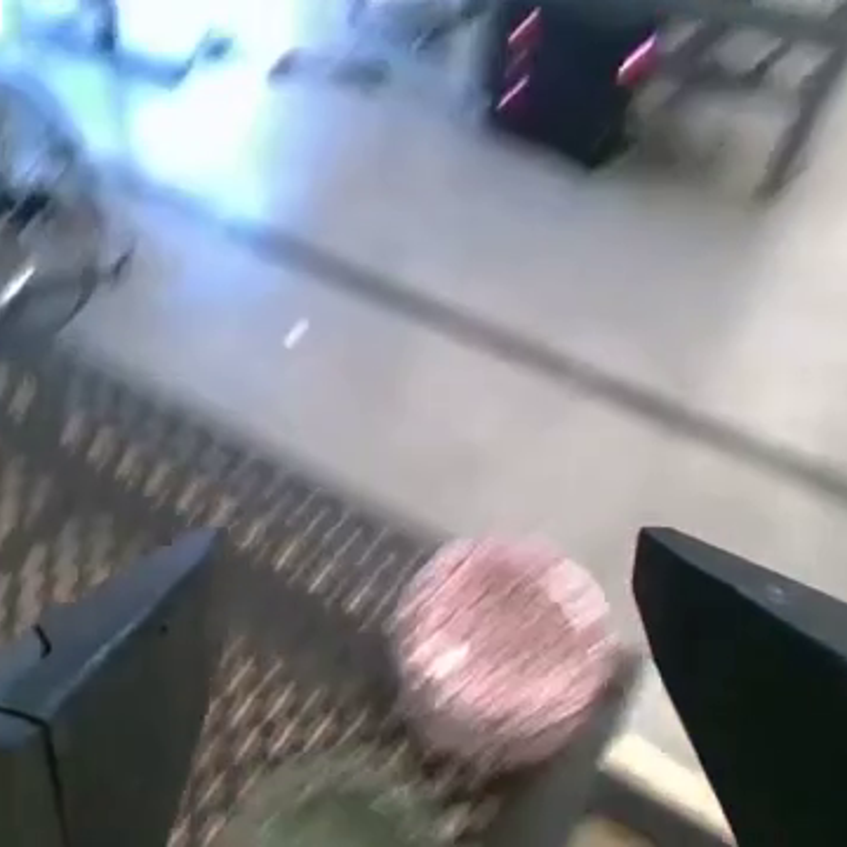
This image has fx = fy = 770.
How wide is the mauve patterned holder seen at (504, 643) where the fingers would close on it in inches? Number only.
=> 2.5
